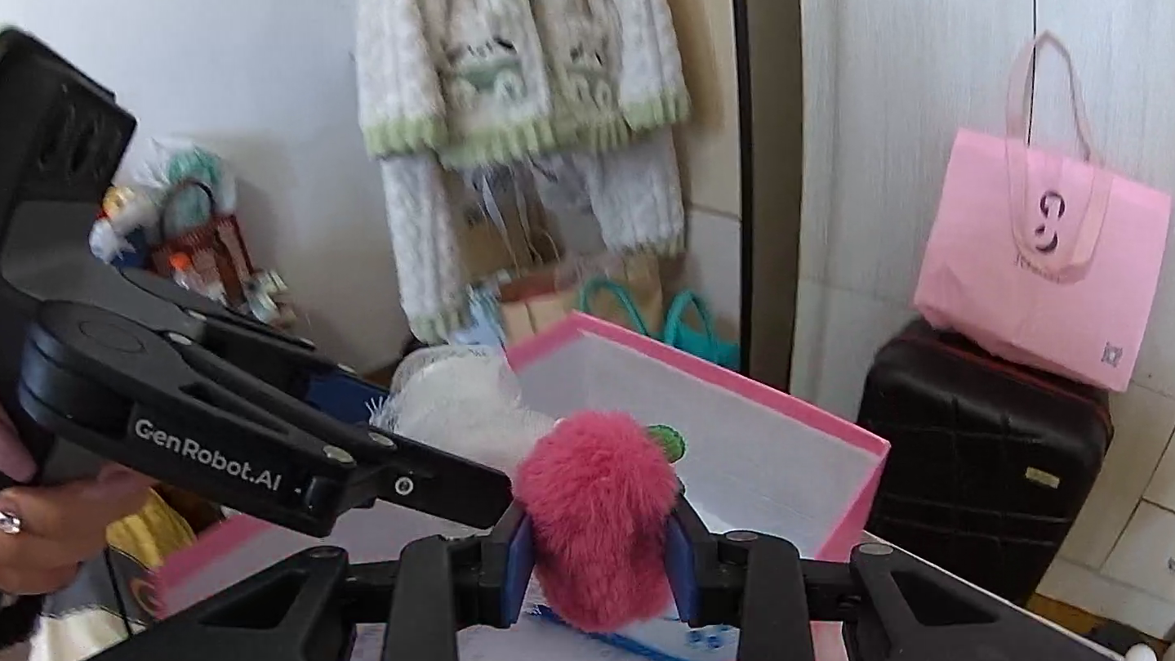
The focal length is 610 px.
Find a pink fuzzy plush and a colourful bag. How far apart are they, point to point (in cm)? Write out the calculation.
Pink fuzzy plush: at (596, 487), depth ≈ 12.5 cm
Colourful bag: at (1045, 247), depth ≈ 58.1 cm
Difference across the image ≈ 57.6 cm
Depth difference = 58.1 - 12.5 = 45.6 cm
Total distance = sqrt(difference across the image^2 + depth difference^2) = sqrt(57.6^2 + 45.6^2) = 73.5 cm
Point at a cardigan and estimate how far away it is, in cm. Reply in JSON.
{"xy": [514, 19], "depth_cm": 80.0}
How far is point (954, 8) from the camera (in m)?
0.59
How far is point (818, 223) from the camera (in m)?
0.91
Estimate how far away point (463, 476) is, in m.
0.16
